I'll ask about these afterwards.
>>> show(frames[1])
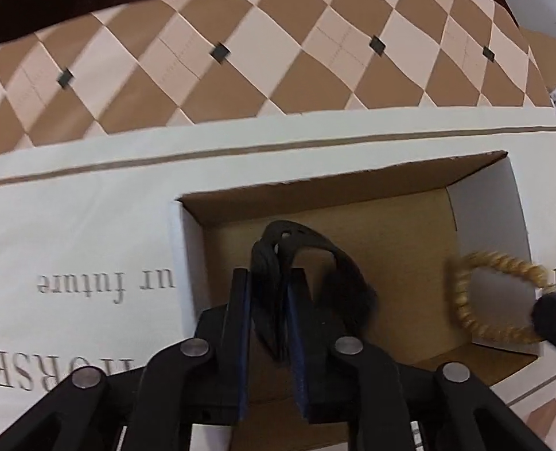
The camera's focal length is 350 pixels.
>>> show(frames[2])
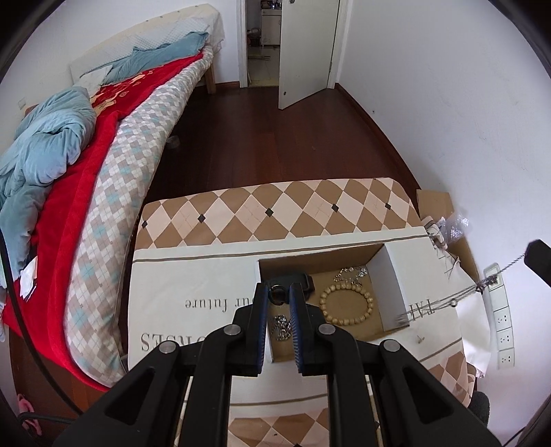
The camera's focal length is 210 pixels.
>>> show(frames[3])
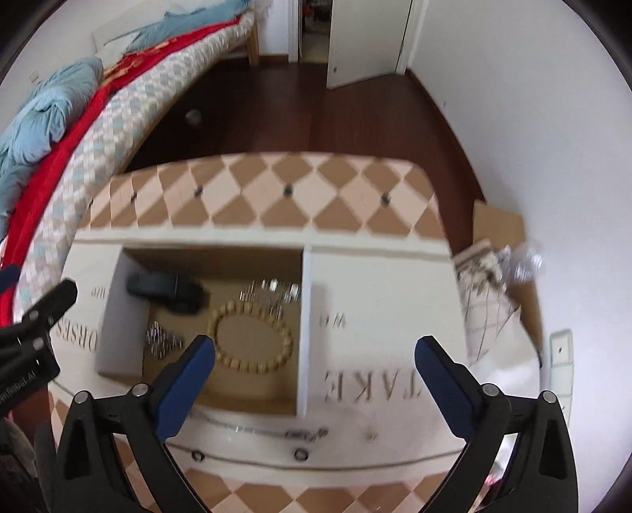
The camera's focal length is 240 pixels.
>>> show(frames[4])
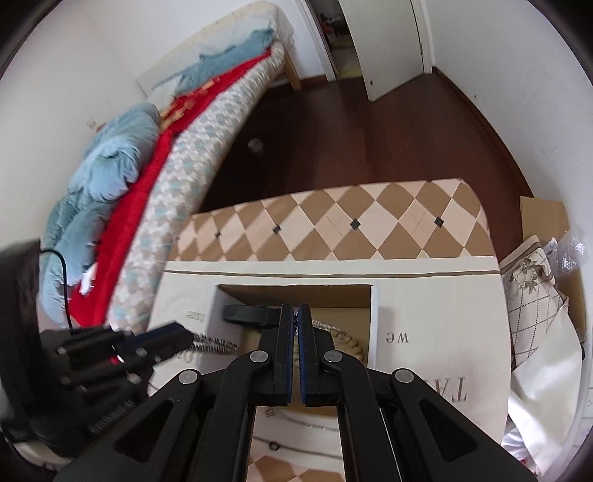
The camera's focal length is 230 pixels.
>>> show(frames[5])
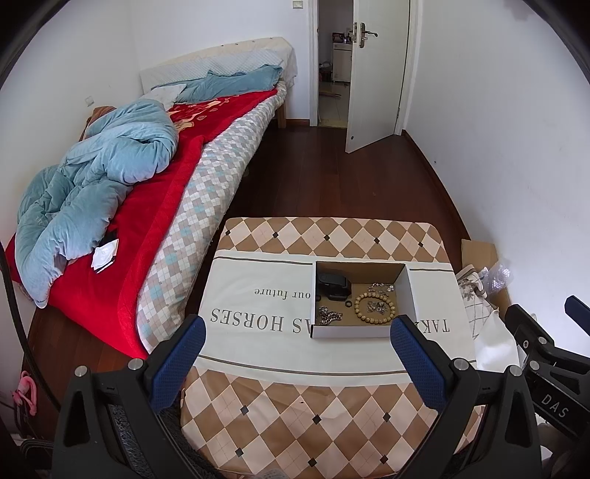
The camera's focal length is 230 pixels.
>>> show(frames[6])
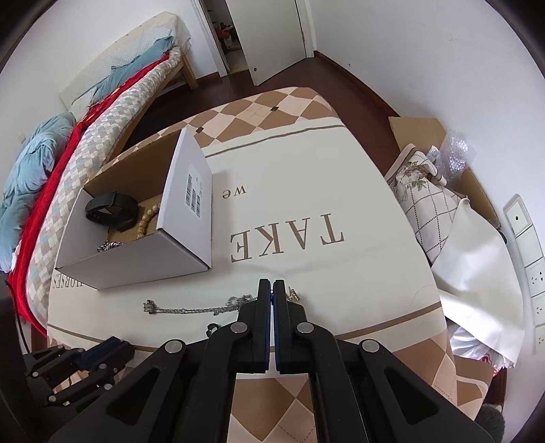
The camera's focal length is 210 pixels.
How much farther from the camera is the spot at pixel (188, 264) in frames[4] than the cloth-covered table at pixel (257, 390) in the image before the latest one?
70 mm.
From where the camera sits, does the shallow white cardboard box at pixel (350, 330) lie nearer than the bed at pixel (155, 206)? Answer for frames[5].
Yes.
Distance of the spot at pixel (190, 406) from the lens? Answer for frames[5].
297 mm.
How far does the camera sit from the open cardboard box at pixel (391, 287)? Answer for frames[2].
253 mm.
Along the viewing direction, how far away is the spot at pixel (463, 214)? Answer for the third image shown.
868 mm.
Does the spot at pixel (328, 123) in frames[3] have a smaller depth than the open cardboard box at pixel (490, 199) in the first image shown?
No.
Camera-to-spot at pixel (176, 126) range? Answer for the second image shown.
1302 mm.
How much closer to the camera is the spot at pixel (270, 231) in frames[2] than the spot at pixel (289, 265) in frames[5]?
132 mm.
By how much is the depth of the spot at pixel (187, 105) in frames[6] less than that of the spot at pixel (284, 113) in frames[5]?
472 mm.
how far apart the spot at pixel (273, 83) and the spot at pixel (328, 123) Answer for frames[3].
616 mm.
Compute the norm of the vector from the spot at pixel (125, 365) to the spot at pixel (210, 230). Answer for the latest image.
161 mm.
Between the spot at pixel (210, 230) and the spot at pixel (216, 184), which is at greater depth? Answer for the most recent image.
The spot at pixel (216, 184).
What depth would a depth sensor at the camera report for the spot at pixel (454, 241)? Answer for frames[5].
1096 mm.
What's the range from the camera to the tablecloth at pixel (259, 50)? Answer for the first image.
229 mm.
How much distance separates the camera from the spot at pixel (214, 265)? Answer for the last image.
177 mm.
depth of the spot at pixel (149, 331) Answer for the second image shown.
254 mm.
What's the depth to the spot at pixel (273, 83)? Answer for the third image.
1229 mm.
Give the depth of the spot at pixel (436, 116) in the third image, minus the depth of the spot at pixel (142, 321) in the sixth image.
947 mm.
